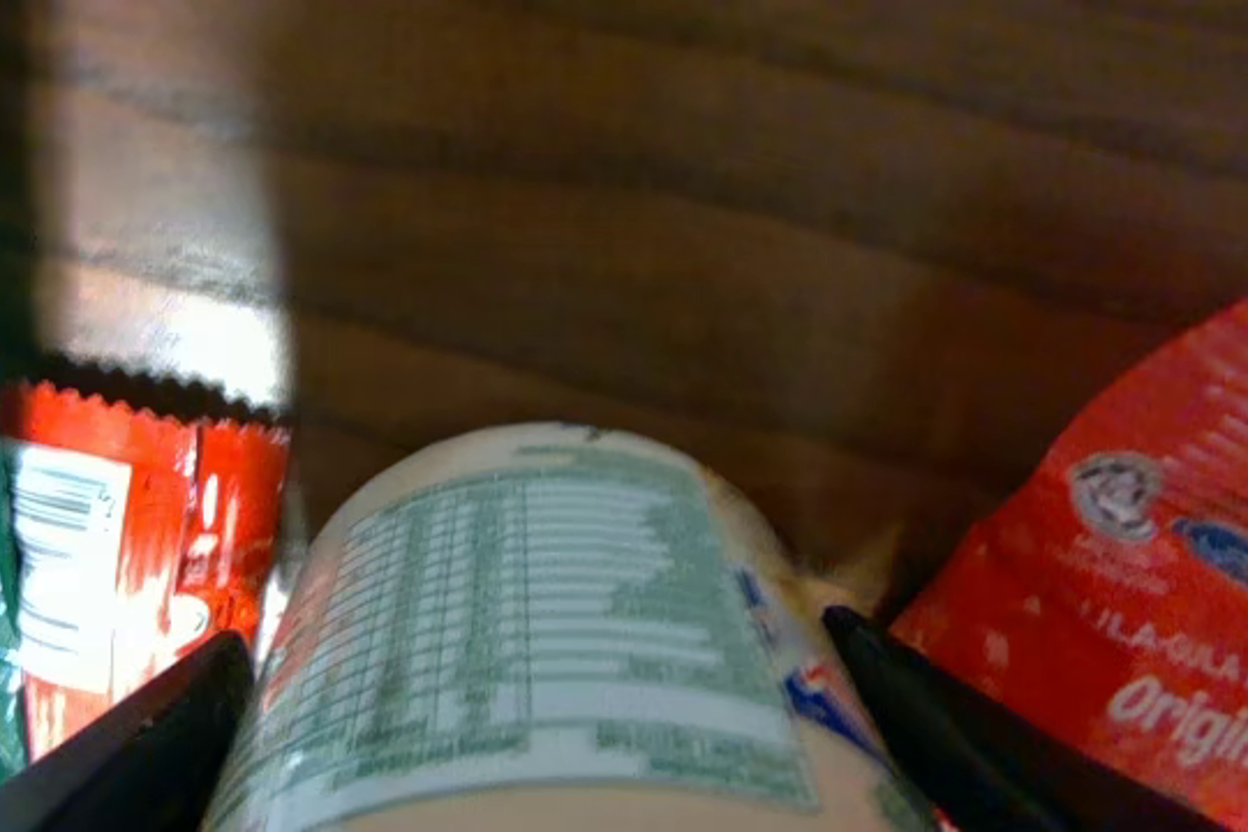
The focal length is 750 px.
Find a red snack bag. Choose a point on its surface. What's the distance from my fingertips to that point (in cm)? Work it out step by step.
Where the fingertips would meet: at (514, 688), depth ≈ 9.5 cm
Red snack bag: at (144, 488), depth ≈ 9.2 cm
Forward = object depth − fingertip depth = 9.2 − 9.5 = -0.3 cm
Right of the fingertips ≈ -4.5 cm
Down from the fingertips ≈ -2.6 cm
Total distance = √(forward² + right² + down²) = √((-0.3)² + (-4.5)² + (-2.6)²) = 5.2 cm
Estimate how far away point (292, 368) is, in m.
0.090
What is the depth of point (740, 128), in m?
0.078
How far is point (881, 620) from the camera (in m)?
0.109
